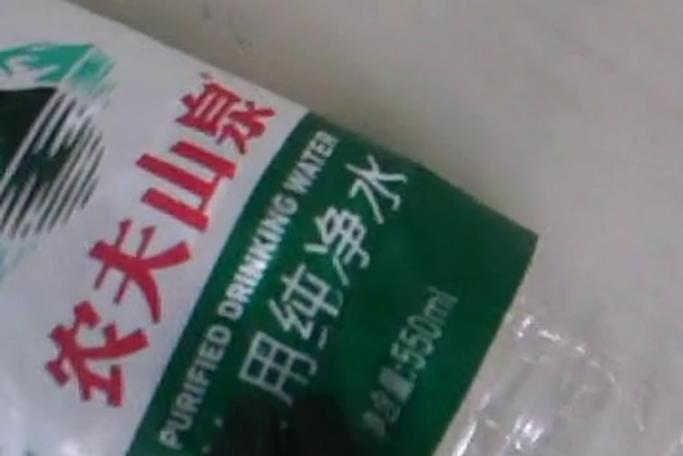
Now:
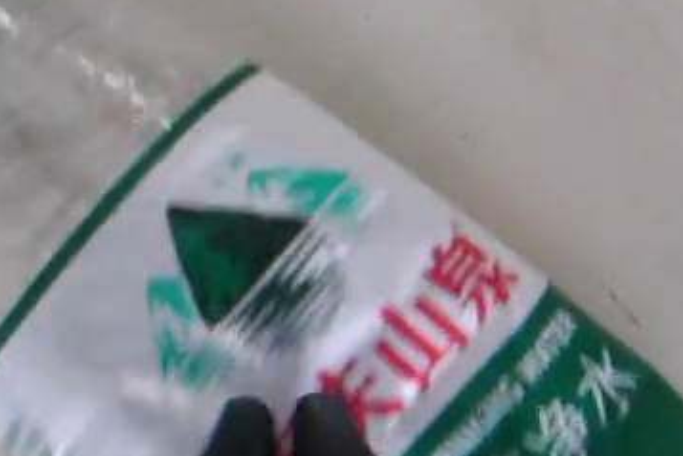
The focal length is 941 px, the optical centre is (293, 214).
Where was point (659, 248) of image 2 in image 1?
[425, 73]
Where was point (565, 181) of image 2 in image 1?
[333, 30]
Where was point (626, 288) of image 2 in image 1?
[406, 116]
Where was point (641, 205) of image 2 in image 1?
[402, 39]
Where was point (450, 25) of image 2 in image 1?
out of view
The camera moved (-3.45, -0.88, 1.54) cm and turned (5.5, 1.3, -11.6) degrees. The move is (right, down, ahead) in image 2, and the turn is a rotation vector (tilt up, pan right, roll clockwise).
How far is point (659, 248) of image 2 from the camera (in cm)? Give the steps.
Same point in image 1: (425, 73)
Lens distortion: small
With the camera's turn undone = (425, 73) rotated by (-5.5, -1.3, 11.6) degrees = (419, 191)
Disparity in x = 419 - 659 = -240 px
Pixels from centre = 419 - 293 = 126 px
Depth = (focal length * move right - pixels from centre * move ahead) / disparity = (941 * (-3.45) - 126 * 1.54) / (-240) = (-3246.45 - 194.04) / (-240) = -3440.49 / (-240) = 14.3 cm
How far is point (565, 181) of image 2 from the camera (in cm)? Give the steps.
Same point in image 1: (333, 30)
Lens distortion: small
With the camera's turn undone = (333, 30) rotated by (-5.5, -1.3, 11.6) degrees = (338, 131)
Disparity in x = 338 - 565 = -227 px
Pixels from centre = 338 - 293 = 45 px
Depth = (focal length * move right - pixels from centre * move ahead) / disparity = (941 * (-3.45) - 45 * 1.54) / (-227) = (-3246.45 - 69.3) / (-227) = -3315.75 / (-227) = 14.6 cm
